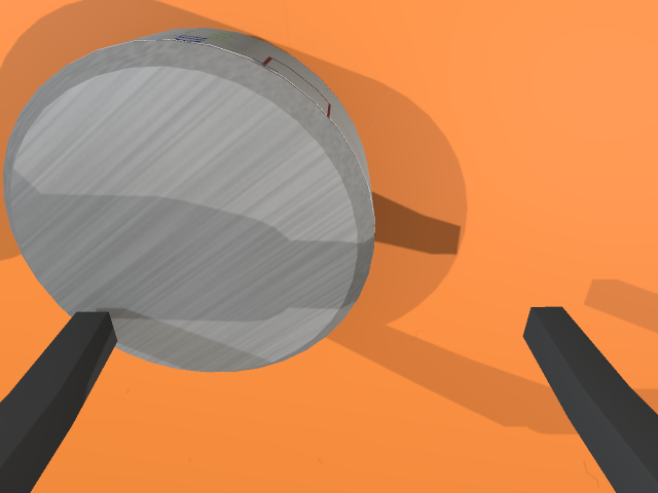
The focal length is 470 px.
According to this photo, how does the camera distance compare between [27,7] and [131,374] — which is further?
[131,374]

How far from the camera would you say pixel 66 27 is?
0.383 feet

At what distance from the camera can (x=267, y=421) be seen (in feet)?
0.608

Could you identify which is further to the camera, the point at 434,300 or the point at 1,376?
the point at 1,376

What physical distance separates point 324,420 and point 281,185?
0.388ft

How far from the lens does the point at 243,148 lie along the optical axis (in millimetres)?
94

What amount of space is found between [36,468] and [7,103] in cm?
9.5

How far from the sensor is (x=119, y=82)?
89 mm

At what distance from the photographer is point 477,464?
194 millimetres

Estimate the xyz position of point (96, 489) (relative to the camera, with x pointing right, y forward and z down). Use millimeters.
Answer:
(-104, 211, 109)

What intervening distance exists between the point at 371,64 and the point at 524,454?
16.4cm

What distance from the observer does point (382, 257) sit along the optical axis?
0.147 m

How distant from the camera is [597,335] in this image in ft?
0.522

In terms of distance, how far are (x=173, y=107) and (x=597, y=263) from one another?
13.0 cm

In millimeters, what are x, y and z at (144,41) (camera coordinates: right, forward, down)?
(-35, 89, -39)

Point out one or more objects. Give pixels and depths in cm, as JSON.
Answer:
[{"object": "can", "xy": [193, 198], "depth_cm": 10.0}]

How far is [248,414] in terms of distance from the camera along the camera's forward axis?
0.184m

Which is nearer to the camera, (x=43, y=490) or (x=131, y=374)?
(x=131, y=374)
